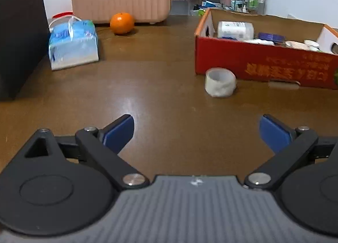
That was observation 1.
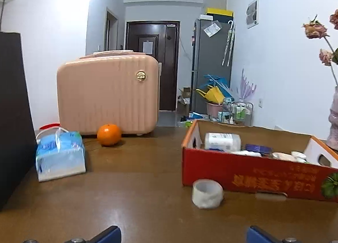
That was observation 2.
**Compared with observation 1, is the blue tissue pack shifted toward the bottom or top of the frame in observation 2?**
bottom

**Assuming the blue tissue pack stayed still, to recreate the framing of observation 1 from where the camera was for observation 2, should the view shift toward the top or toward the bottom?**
toward the bottom

